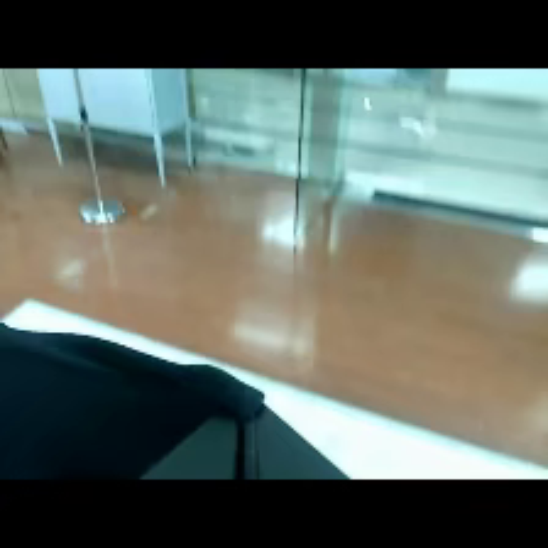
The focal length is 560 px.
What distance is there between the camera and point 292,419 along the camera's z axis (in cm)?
86.1
